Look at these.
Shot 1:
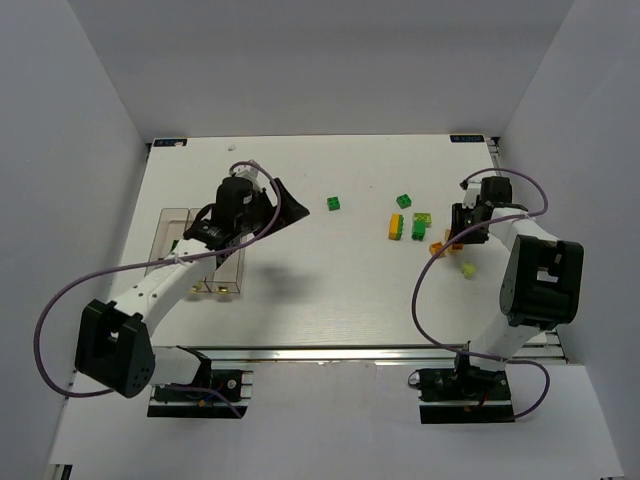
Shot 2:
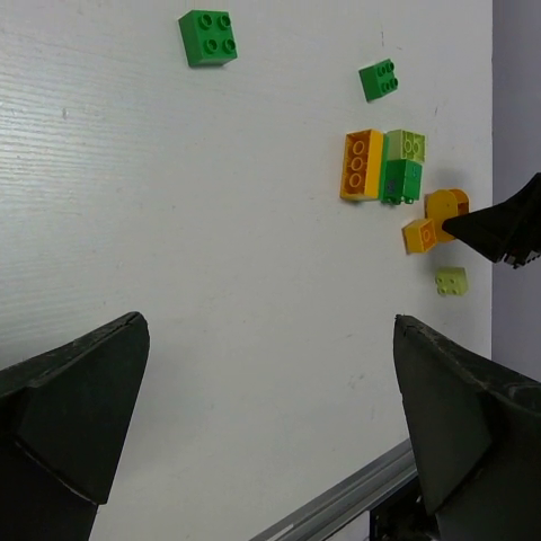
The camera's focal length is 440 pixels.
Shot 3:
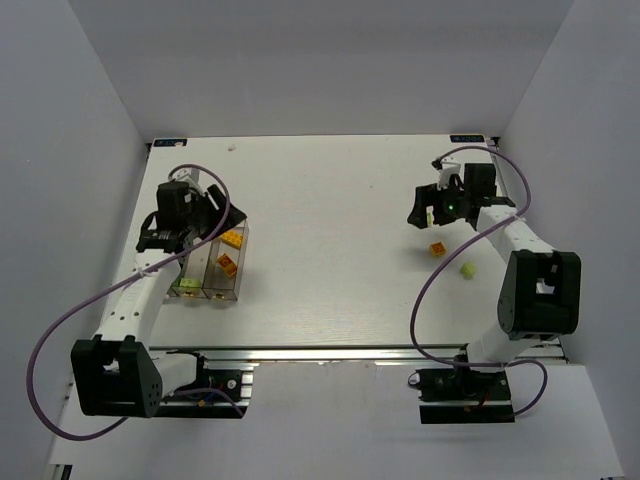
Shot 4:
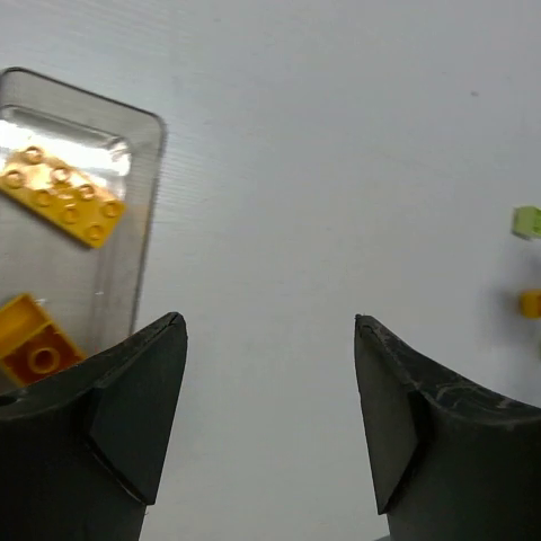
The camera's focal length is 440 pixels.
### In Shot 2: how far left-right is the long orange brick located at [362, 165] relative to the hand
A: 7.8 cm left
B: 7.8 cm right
B

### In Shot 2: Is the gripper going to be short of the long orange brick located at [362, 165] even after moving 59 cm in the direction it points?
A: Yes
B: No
B

